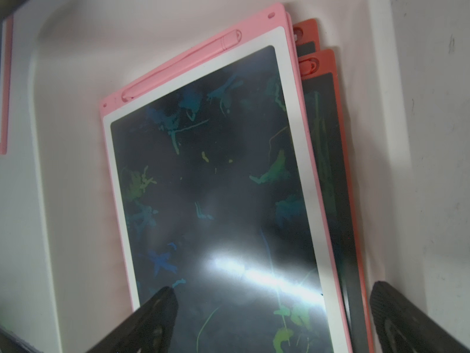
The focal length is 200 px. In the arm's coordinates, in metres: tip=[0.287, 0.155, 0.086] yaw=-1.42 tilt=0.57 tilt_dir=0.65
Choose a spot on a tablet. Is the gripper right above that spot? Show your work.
Tablet: pixel (224, 231)
Going straight down, the gripper lands at: (271, 257)
Error right in the picture ≈ -0.035 m
Error up in the picture ≈ 0.015 m
Picture right, in the arm's axes = (cos(yaw), sin(yaw)) = (cos(-1.42), sin(-1.42)) = (0.150, -0.989)
Picture up, in the arm's axes = (-sin(yaw), cos(yaw)) = (0.989, 0.150)
Move = error right · picture right + error up · picture up = -0.035 · (0.150, -0.989) + 0.015 · (0.989, 0.150) = (0.010, 0.037) m
Target = tip + move = (0.287, 0.155) + (0.010, 0.037) = (0.297, 0.192) m
Distance to move = √(0.010² + 0.037²) = 0.038 m
Lined up (within 0.02 m)? 0.038 ≥ 0.02, so no
